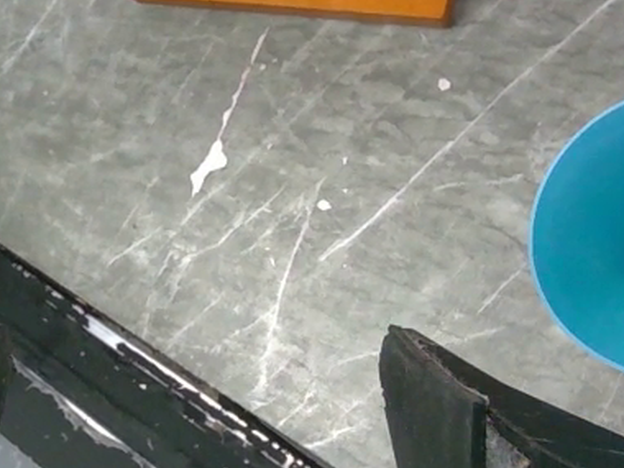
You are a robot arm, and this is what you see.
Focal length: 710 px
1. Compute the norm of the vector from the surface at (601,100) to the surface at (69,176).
About 337mm apart.
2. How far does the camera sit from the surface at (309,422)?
419mm from the camera.
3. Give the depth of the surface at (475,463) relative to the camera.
It's about 97mm away.
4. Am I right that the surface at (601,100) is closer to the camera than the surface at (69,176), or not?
Yes
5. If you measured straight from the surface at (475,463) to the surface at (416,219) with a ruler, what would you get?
Roughly 313mm in a straight line.
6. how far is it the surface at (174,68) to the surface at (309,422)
Looks like 242mm.
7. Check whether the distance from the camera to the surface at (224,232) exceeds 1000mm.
No
